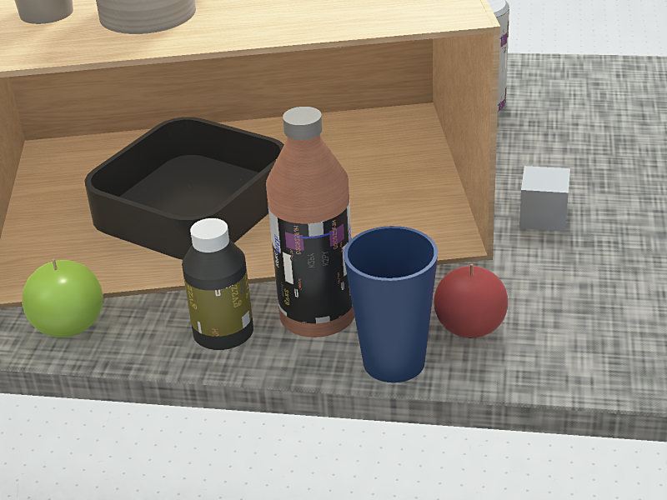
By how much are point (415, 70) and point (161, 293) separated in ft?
1.357

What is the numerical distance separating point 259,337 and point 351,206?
0.207 m

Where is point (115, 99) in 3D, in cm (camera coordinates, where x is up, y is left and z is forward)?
(16.4, 23.8, 126.0)

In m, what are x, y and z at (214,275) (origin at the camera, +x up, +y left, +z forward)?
(-0.020, 0.096, 0.930)

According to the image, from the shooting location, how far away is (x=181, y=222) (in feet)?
3.439

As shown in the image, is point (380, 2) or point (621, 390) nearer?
point (621, 390)

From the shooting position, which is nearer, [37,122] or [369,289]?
[369,289]

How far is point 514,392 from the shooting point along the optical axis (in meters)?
0.911

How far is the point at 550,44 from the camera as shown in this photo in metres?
3.103

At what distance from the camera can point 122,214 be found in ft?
3.566

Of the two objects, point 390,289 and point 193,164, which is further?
point 193,164

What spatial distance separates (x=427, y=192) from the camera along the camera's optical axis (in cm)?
114.7

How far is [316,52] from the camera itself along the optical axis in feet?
4.106

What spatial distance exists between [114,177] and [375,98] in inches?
12.39

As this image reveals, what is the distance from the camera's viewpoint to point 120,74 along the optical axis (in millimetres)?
1244

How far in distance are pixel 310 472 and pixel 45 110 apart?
84.1cm

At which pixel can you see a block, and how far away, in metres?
(544, 198), 1.072 metres

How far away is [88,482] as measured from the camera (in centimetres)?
187.4
